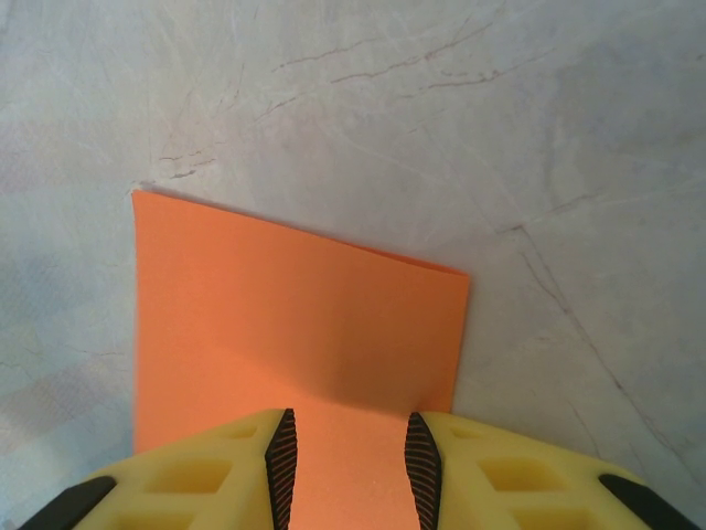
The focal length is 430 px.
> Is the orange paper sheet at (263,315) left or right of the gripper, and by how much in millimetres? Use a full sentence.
I need to move sideways to line up with the orange paper sheet, and the move is 23 millimetres to the left.
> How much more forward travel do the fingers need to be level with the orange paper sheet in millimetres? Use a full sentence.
In the gripper's forward direction, the gap from the tips to the orange paper sheet measures 23 millimetres.
